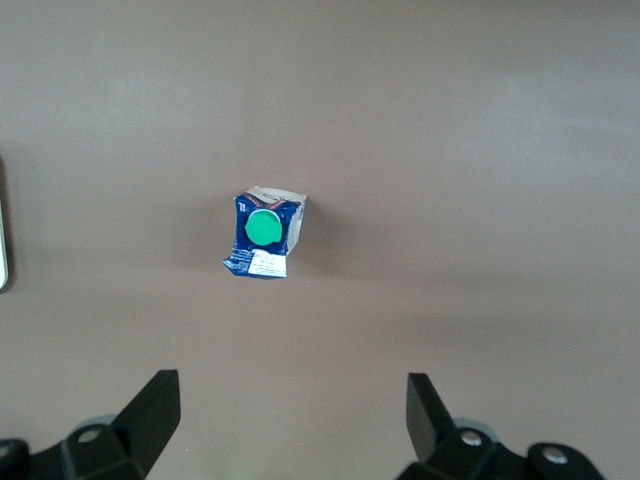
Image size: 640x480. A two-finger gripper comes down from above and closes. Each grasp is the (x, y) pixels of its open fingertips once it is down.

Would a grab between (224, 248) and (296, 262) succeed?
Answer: Yes

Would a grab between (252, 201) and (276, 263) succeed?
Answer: No

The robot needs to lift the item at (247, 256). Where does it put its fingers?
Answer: [[229, 231], [299, 243]]

